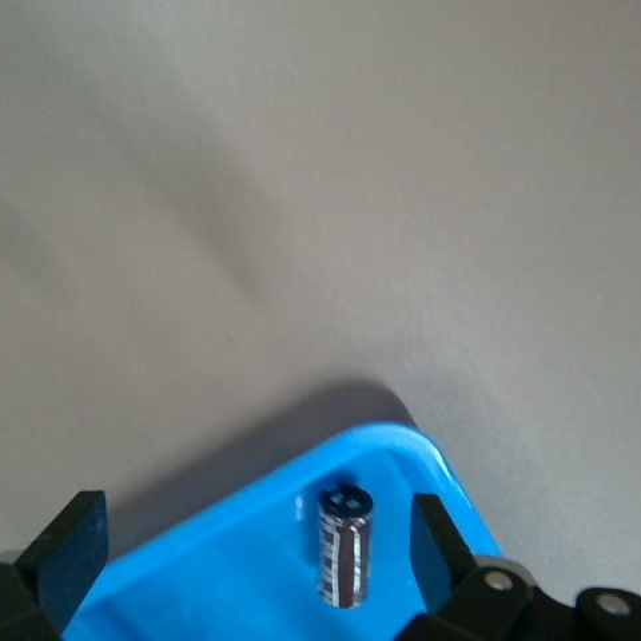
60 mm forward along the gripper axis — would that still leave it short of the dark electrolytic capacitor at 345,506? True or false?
True.
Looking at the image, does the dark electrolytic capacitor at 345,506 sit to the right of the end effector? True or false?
True.
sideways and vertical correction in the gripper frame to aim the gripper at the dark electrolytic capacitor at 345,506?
Right by 39 mm, then down by 43 mm.
